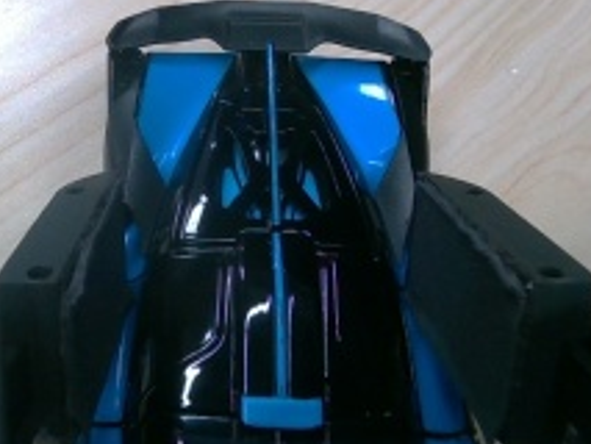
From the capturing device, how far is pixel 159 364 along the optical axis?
0.278 ft

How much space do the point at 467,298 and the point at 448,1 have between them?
0.455 feet

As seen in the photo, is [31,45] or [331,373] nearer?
[331,373]

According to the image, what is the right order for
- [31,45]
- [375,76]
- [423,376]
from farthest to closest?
[31,45] > [375,76] > [423,376]

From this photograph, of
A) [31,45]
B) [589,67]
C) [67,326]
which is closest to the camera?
[67,326]

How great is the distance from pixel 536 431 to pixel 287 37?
0.225ft

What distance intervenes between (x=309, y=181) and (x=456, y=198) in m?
0.022

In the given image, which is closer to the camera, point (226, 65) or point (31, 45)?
point (226, 65)

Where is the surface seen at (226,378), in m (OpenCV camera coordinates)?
(-0.010, 0.021, 0.083)

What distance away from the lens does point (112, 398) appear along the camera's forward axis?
8.1 centimetres

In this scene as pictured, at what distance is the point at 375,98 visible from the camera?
10.7cm

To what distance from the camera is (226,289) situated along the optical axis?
0.087 metres

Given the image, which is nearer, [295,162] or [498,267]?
[498,267]

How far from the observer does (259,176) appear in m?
0.095

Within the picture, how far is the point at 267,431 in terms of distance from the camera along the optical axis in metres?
0.081

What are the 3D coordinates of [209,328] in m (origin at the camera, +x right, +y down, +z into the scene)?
(-0.012, 0.015, 0.085)

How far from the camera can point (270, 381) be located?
0.270ft

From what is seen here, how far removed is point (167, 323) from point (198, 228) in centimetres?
1.5

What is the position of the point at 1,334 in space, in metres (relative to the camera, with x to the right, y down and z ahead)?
(-0.034, 0.013, 0.066)

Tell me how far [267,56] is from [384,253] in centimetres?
3.8

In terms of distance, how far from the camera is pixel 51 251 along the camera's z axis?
0.238 feet

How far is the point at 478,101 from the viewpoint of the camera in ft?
0.564
